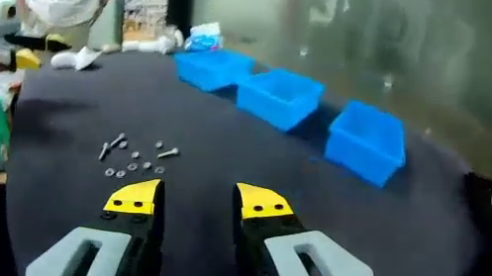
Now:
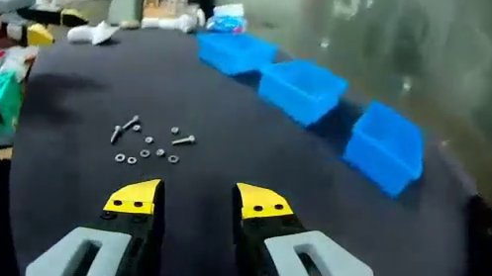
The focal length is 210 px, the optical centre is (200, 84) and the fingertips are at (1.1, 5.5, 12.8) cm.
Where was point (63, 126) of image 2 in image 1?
[54, 146]
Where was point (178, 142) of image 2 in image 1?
[163, 155]
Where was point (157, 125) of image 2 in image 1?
[143, 140]
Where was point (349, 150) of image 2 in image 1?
[329, 149]
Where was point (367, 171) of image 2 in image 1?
[351, 166]
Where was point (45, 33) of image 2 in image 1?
[32, 57]
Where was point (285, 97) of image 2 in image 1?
[264, 106]
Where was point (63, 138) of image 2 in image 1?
[55, 157]
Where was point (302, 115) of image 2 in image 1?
[281, 121]
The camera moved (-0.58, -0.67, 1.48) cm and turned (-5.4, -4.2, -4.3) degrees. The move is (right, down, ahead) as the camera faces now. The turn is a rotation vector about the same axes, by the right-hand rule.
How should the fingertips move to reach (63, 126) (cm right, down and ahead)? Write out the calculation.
Same point in image 1: (54, 146)
Lens distortion: too large to triangulate
Estimated depth ≈ 21.4 cm
Right of the camera ≈ -16.7 cm
Down from the camera ≈ 5.1 cm
Offset = (right, down, depth) − fingertips = (-16.7, 5.1, 21.4) − (1.1, 5.5, 12.8) = (-17.8, -0.4, 8.6) cm
If I closed now, would that point be between the fingertips? no
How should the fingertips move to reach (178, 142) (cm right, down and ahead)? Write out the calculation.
Same point in image 1: (163, 155)
Lens distortion: too large to triangulate
Estimated depth ≈ 22.5 cm
Right of the camera ≈ -2.4 cm
Down from the camera ≈ 6.4 cm
Offset = (right, down, depth) − fingertips = (-2.4, 6.4, 22.5) − (1.1, 5.5, 12.8) = (-3.5, 0.9, 9.7) cm
If I closed now, would that point be between the fingertips? no
